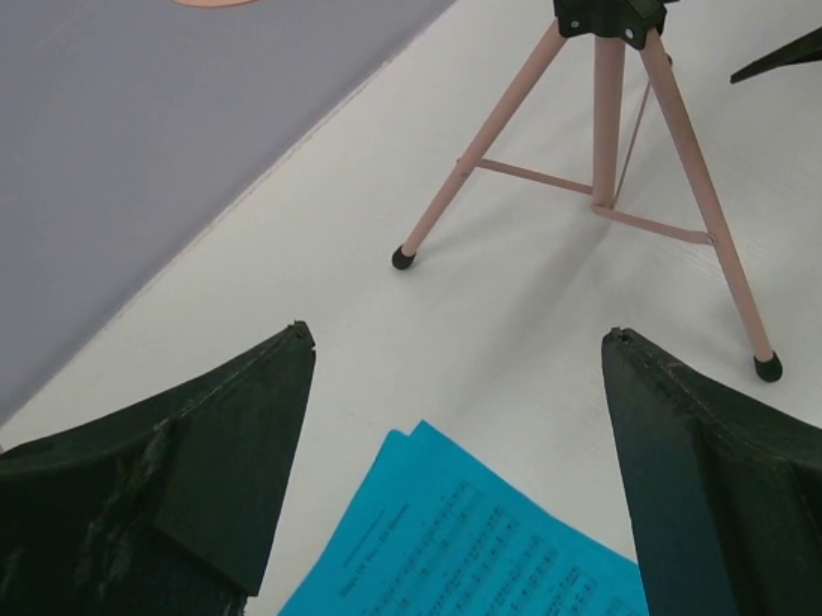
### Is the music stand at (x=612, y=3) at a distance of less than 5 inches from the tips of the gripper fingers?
No.

